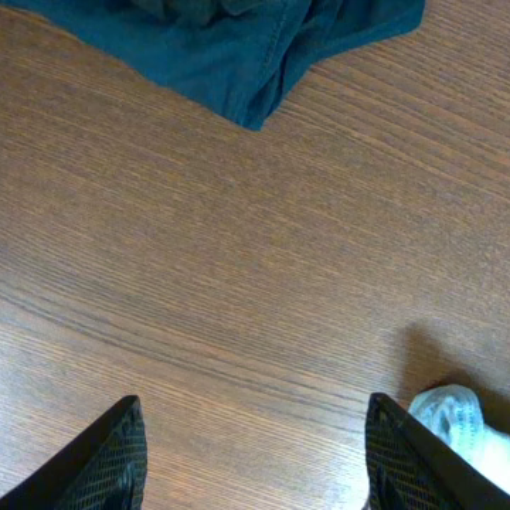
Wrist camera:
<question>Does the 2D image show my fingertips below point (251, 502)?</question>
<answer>No.</answer>
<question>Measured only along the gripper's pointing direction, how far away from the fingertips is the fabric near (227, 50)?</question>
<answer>166mm forward.</answer>
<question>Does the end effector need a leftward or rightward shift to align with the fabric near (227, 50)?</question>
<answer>The fabric near (227, 50)? left.</answer>
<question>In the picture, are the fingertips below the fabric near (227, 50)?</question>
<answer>Yes.</answer>
